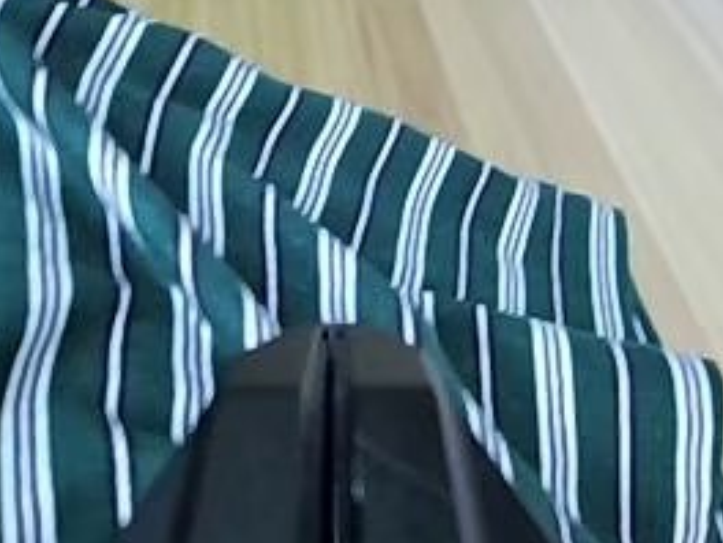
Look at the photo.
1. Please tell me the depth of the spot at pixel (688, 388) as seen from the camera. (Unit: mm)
247mm
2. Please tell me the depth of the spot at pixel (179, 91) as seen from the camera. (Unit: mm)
253mm
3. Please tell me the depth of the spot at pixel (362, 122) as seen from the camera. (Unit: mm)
282mm
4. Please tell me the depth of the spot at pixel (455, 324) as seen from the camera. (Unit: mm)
232mm
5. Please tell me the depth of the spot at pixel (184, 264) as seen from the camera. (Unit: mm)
202mm
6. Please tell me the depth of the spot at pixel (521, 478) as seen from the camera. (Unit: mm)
207mm
